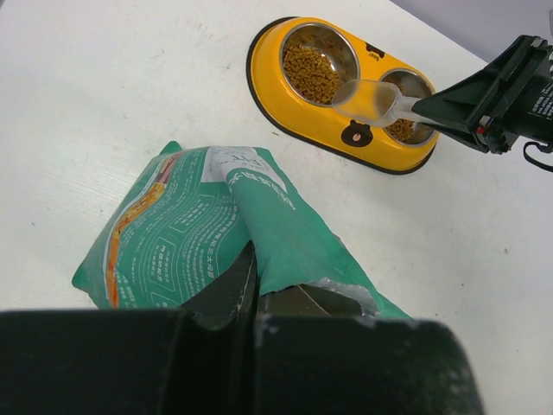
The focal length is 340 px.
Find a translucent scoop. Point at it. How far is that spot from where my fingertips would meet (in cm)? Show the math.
Where the fingertips would meet: at (263, 250), depth ≈ 14.9 cm
Translucent scoop: at (375, 103), depth ≈ 44.8 cm
Ahead = object depth − fingertip depth = 44.8 − 14.9 = 29.9 cm
Right of the fingertips ≈ 13.8 cm
Down from the fingertips ≈ -16.0 cm
Distance = √(ahead² + right² + down²) = √(29.9² + 13.8² + (-16.0)²) = 36.6 cm
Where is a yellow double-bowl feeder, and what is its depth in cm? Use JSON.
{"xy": [315, 123], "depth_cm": 53.0}
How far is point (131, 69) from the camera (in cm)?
47.3
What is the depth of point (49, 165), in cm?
42.5
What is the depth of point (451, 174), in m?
0.65
